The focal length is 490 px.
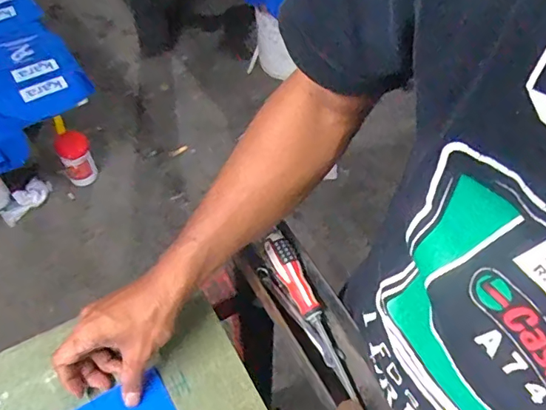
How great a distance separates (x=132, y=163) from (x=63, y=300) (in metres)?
0.51

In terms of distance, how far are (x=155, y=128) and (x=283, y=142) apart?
4.935 feet

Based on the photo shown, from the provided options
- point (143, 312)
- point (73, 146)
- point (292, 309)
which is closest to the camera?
point (143, 312)

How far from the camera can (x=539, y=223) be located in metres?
0.22

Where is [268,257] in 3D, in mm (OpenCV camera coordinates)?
(-6, 60, 554)

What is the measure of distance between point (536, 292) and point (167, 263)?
30.8 centimetres

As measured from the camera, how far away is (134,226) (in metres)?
1.62

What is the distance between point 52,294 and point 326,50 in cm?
148.5

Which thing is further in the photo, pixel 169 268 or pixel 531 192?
pixel 169 268

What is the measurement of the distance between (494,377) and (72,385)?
0.37 meters

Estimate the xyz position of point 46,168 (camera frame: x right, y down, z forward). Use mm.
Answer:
(-692, -111, 1522)

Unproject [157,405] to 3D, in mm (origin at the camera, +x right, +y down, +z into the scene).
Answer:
(-112, 196, 469)

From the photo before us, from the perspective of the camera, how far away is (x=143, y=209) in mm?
1645

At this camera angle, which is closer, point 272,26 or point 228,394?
point 228,394

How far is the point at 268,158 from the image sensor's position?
427mm

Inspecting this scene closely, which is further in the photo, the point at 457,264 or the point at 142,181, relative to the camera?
the point at 142,181

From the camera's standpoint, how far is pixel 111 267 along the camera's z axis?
1606mm

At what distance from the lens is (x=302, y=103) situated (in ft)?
1.37

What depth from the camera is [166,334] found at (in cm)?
43.9

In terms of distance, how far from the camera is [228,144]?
194.1cm

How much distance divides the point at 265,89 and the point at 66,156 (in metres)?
0.92

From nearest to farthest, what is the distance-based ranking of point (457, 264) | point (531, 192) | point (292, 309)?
point (531, 192)
point (457, 264)
point (292, 309)

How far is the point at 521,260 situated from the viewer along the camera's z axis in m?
0.24
